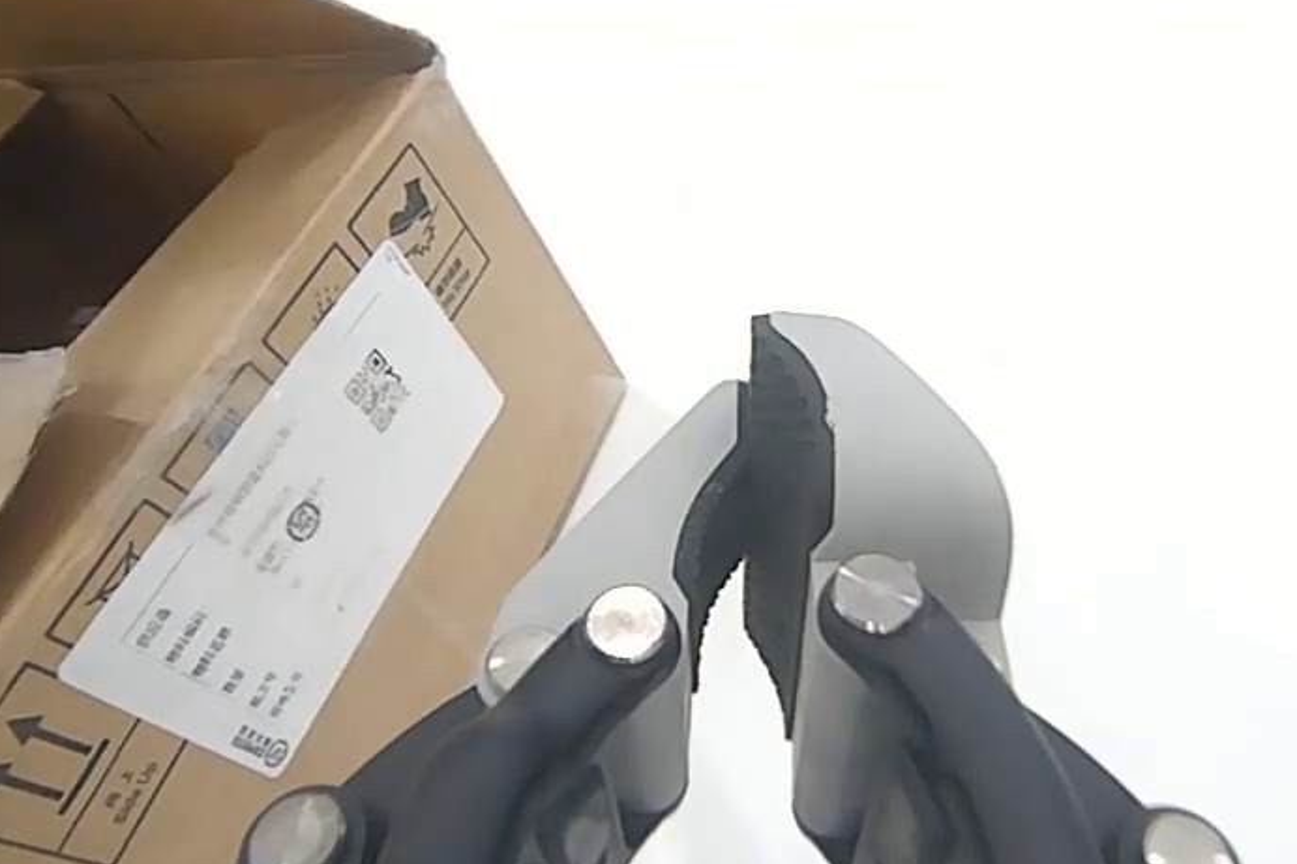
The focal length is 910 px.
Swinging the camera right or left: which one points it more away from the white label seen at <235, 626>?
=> right
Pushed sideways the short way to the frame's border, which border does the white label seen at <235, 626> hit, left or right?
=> left
